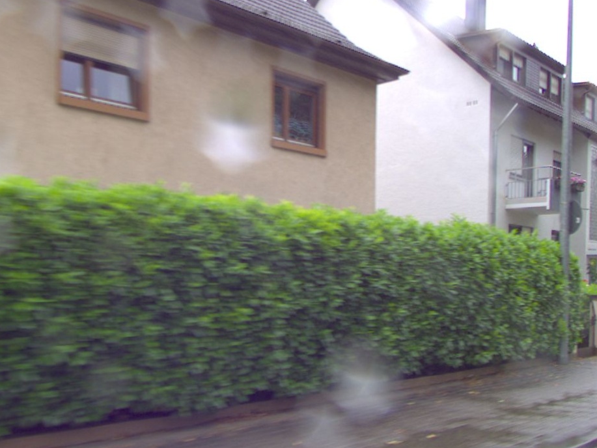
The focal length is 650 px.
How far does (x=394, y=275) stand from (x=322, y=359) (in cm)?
154

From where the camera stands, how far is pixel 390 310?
7985mm

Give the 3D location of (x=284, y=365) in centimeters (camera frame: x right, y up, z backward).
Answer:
(-14, -141, -664)

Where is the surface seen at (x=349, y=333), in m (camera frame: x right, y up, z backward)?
(0.56, -1.21, -7.51)

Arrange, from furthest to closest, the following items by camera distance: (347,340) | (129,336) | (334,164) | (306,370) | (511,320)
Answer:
(334,164) > (511,320) > (347,340) > (306,370) > (129,336)

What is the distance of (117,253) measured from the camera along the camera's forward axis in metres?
5.26

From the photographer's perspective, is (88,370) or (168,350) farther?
(168,350)

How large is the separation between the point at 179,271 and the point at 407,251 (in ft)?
12.0

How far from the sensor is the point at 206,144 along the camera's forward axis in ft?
40.0

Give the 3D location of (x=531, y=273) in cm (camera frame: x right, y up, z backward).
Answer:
(365, -79, -1088)

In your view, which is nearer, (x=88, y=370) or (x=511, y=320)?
(x=88, y=370)

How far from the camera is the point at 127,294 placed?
5.29 meters

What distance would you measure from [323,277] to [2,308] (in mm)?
3665

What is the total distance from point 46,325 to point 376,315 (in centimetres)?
424

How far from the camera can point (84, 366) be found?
16.4 feet

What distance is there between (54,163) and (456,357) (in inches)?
259

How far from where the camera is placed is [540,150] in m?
23.9

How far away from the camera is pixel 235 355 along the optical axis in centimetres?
613

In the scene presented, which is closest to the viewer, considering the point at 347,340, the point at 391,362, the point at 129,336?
the point at 129,336

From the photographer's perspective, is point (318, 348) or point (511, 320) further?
point (511, 320)

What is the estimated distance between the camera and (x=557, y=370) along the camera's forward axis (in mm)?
11039

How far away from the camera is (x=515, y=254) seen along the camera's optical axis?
1054 cm

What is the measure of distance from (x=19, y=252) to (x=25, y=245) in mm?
96
